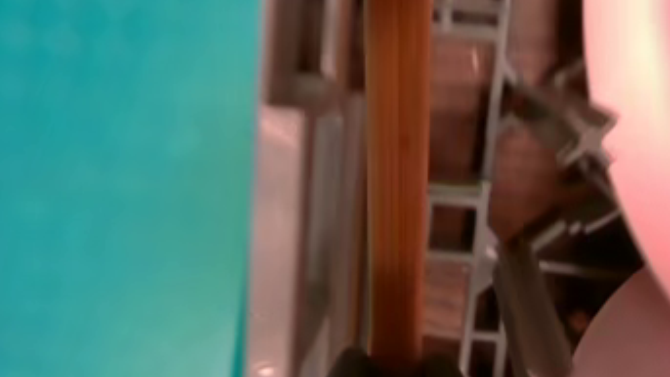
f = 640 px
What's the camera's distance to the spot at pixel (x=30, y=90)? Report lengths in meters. 0.227 m
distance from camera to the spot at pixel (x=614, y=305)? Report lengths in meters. 0.167 m
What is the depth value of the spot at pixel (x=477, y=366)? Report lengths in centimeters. 20.9 cm
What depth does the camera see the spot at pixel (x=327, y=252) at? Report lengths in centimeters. 13.9 cm
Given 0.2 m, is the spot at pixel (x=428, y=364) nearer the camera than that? yes
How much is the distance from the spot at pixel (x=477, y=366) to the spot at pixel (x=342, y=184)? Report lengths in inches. 4.0 in
